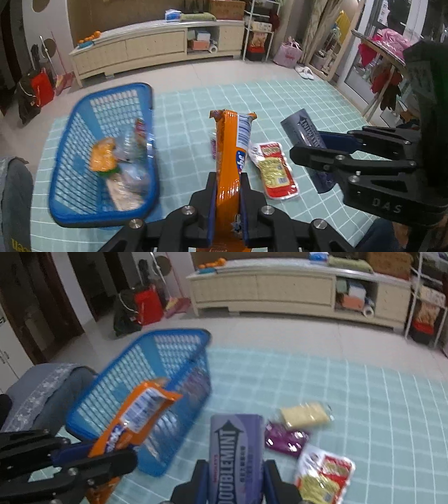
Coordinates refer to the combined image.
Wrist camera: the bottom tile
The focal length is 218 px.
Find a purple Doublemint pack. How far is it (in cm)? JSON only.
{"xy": [236, 481], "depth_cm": 10.0}
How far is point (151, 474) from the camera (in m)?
0.32
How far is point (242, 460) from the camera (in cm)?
10.3
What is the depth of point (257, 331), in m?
1.42
